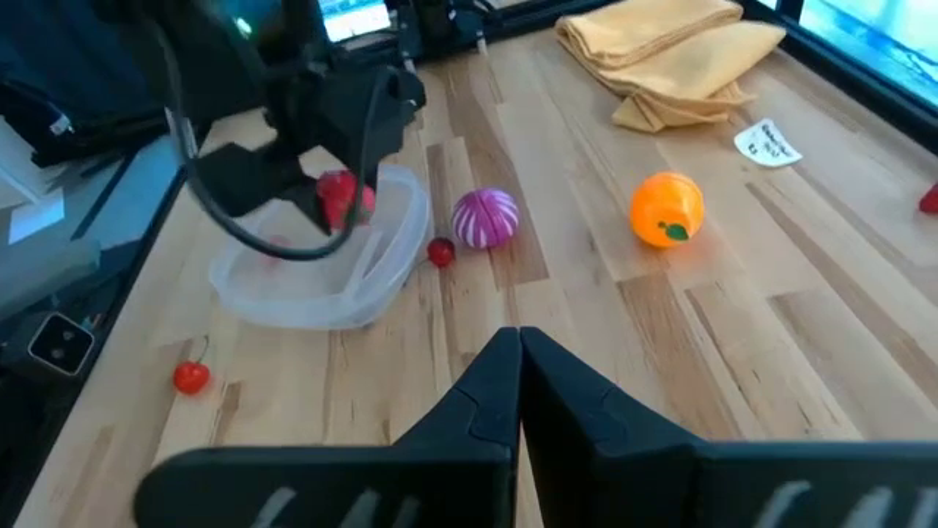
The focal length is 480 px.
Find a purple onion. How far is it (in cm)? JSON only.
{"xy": [484, 217], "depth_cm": 39.5}
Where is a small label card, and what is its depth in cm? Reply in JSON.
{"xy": [767, 143], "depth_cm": 42.9}
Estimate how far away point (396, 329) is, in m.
0.37
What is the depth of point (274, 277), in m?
0.44
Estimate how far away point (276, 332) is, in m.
0.39
